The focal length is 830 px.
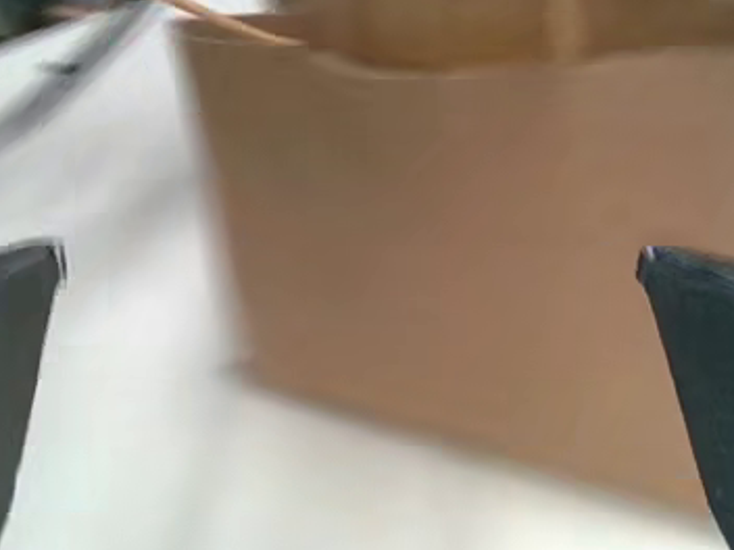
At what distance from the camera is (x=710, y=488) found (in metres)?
0.09

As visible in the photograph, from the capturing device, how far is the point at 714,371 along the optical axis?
9.1 centimetres

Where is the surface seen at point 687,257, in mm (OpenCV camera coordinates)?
(37, -2, 100)

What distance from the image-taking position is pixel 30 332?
92mm

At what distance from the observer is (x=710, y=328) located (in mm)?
91

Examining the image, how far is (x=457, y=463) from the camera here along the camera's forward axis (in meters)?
0.28

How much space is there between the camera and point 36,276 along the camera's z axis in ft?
0.31

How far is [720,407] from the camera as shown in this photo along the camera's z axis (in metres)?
0.09

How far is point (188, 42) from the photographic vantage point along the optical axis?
0.787 feet

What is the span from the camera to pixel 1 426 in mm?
82
